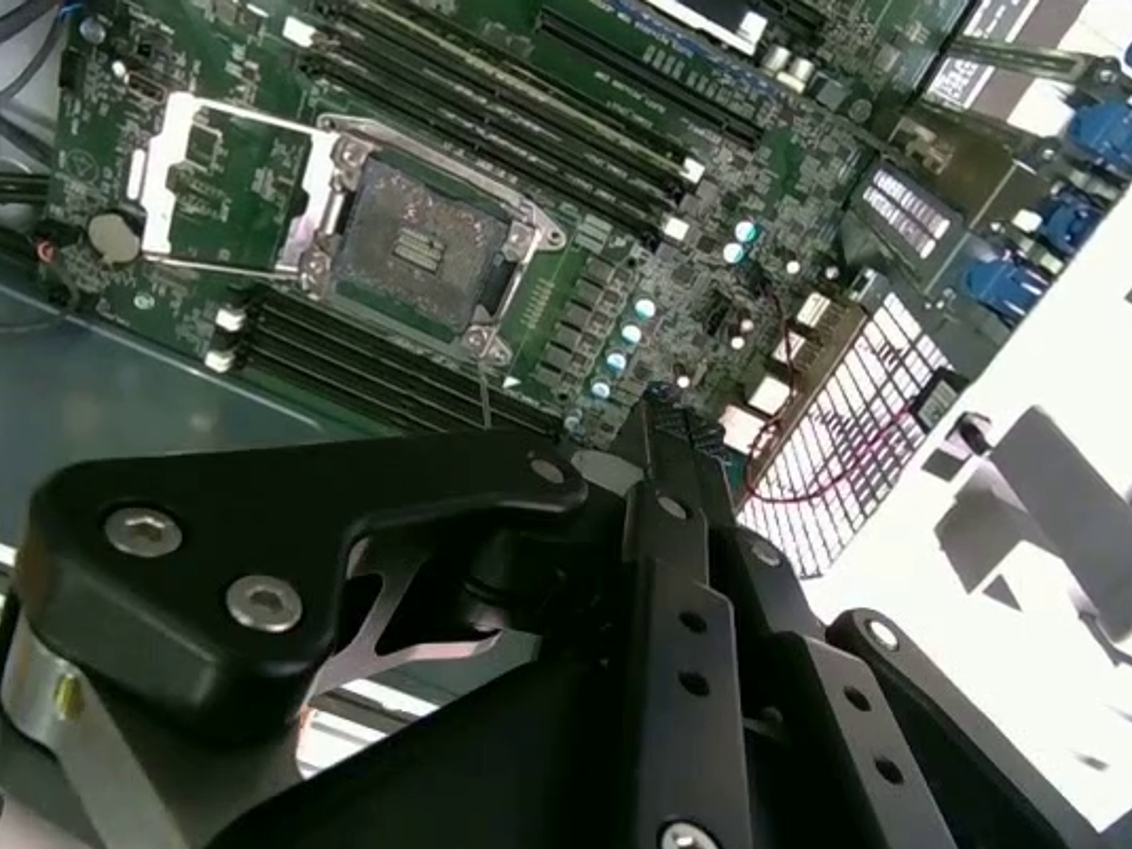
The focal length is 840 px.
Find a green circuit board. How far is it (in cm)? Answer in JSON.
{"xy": [686, 170], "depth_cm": 30.0}
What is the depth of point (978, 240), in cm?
22.4
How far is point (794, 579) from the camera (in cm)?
12.3
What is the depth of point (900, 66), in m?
0.30
